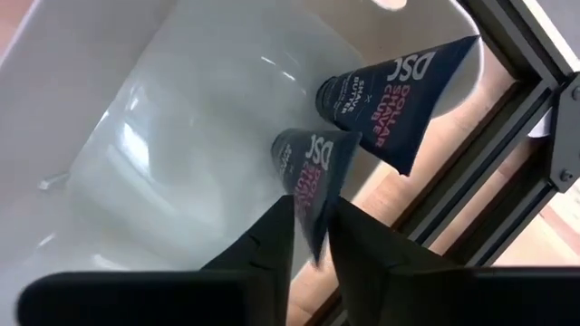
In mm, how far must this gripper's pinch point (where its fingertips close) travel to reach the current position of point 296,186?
15

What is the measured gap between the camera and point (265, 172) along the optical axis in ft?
0.627

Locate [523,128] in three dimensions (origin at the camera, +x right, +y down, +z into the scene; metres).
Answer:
(0.159, -0.022, 0.197)

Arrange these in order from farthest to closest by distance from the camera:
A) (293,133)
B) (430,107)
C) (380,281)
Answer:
(293,133) > (430,107) > (380,281)

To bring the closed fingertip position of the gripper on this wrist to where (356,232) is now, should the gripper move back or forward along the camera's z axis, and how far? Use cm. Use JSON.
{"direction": "back", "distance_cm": 3.2}

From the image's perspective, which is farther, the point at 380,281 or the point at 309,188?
the point at 309,188

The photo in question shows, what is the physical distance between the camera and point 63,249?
183 mm

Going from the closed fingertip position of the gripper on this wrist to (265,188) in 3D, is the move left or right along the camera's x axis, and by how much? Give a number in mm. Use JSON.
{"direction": "left", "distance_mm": 25}

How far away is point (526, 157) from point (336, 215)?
209 mm

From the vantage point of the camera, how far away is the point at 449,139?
0.690 ft

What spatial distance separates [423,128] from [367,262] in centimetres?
4.6

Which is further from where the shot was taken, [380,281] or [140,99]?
[140,99]

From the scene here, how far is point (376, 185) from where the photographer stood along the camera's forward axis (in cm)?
20.9

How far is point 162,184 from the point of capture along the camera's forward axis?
0.182 metres

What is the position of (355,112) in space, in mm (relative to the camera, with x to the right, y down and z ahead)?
(31, -22, 135)

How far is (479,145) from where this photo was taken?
203 millimetres

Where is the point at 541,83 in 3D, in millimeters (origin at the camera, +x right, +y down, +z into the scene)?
(168, -50, 193)

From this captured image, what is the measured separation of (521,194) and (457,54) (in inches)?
7.35

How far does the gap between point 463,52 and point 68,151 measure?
7.50 inches

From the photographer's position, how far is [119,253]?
18.9 centimetres

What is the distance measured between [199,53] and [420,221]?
17.9cm

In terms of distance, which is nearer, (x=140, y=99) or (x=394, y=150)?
(x=394, y=150)

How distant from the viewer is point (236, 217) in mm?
195

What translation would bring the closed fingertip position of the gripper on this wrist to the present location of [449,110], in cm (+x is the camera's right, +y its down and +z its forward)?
(5.8, -4.0, 1.4)

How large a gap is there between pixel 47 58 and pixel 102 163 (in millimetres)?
84

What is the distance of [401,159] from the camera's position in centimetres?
9.7

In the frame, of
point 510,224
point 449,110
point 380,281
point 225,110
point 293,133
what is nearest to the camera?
point 380,281
